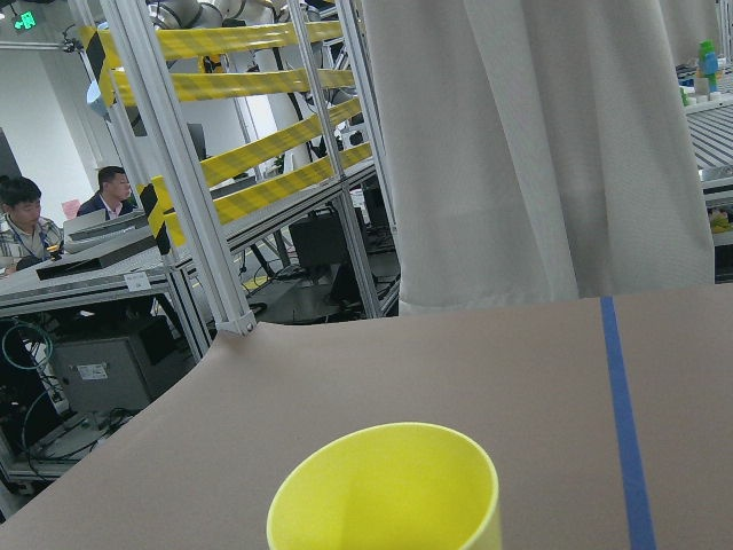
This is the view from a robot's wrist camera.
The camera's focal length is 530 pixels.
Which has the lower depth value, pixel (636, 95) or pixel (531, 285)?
pixel (636, 95)
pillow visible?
no
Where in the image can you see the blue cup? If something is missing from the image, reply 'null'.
null
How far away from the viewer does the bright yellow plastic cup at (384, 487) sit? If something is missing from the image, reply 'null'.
21.4 cm
